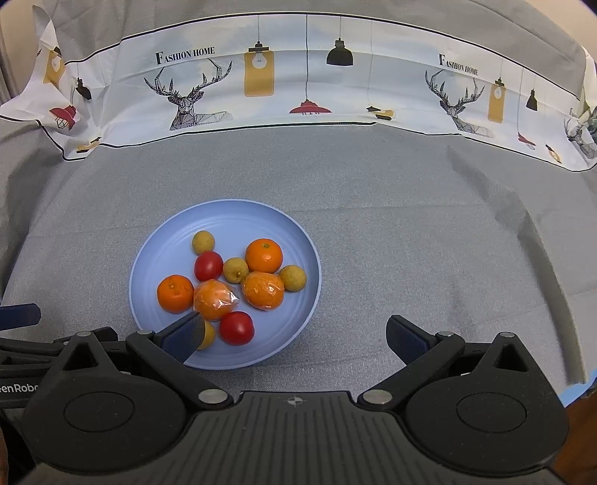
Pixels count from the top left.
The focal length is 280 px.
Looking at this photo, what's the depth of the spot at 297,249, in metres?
Estimated at 0.298 metres.

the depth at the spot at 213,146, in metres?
It's roughly 0.426 metres from the lens.

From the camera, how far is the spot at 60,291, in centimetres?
25.8 centimetres from the camera.

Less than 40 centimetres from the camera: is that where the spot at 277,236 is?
Yes.

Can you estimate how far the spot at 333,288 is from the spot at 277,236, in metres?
The distance is about 0.086 metres.

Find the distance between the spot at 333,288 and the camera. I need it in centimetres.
About 28.4 centimetres from the camera.

